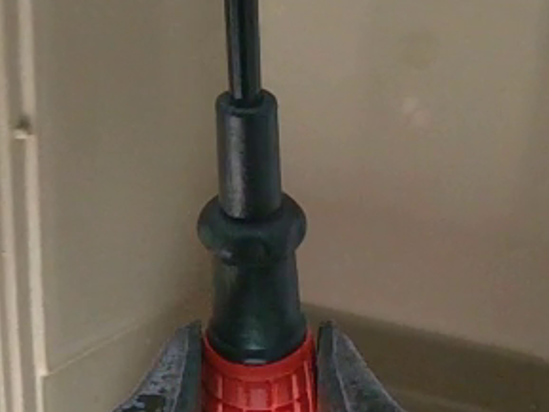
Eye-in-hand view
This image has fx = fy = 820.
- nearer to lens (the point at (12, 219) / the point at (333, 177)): The point at (12, 219).
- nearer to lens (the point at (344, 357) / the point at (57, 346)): The point at (344, 357).
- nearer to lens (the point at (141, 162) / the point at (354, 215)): The point at (141, 162).
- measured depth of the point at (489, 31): 38.0 cm.
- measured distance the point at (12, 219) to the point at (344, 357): 21.7 cm.
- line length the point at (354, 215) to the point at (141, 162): 12.1 cm.
